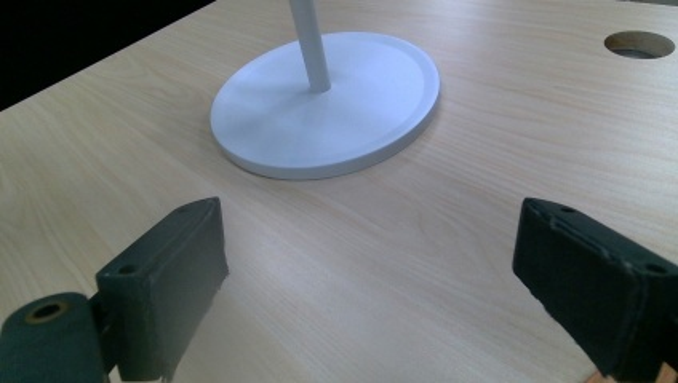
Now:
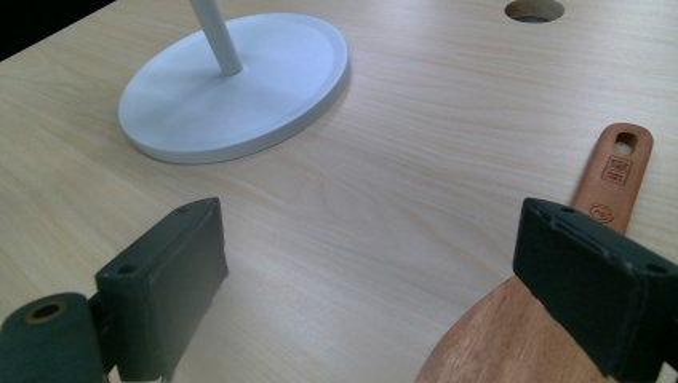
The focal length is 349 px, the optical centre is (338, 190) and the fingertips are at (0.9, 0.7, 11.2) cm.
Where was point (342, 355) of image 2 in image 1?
out of view
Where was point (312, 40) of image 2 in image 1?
[403, 65]
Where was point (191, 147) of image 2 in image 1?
[282, 163]
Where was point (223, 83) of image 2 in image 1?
[312, 100]
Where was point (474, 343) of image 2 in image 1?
out of view
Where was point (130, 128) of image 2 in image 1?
[221, 137]
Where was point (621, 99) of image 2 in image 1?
out of view
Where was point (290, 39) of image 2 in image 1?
[378, 60]
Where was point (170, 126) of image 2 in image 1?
[261, 139]
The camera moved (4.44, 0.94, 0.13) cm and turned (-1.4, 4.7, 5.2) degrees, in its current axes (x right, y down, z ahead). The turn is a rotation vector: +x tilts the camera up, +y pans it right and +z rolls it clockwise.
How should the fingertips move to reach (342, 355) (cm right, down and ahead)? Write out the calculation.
In image 1: out of view, so can't triangulate
Depth ~ 15.7 cm
Right of the camera = (x - centre x) * depth / focal length = (342 - 338) * 15.7 / 349 = 0.2 cm
Down from the camera = (y - centre y) * depth / focal length = (355 - 190) * 15.7 / 349 = 7.4 cm
From the fingertips = (right, down, depth) - fingertips = (0.2, 7.4, 15.7) - (0.9, 0.7, 11.2) = (-0.7, 6.7, 4.5) cm
If I closed now, would that point be between the fingertips? no
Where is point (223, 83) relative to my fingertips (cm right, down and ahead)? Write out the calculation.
In image 1: (312, 100)
Lens distortion: small
Without the rotation = (312, 100) rotated by (1.4, -4.7, -5.2) degrees = (274, 94)
Parallax in x = 274 - 223 = 51 px
Pixels from centre = 274 - 338 = -64 px
Depth = (focal length * move right - pixels from centre * move ahead) / parallax = (349 * 4.44 - (-64) * 0.13) / 51 = (1549.56 - (-8.32)) / 51 = 1557.88 / 51 = 30.5 cm
Right of the camera ~ -10.2 cm
Down from the camera ~ -9.5 cm
From the fingertips = (right, down, depth) - fingertips = (-10.2, -9.5, 30.5) - (0.9, 0.7, 11.2) = (-11.1, -10.2, 19.3) cm
If I closed now, would that point be between the fingertips? no
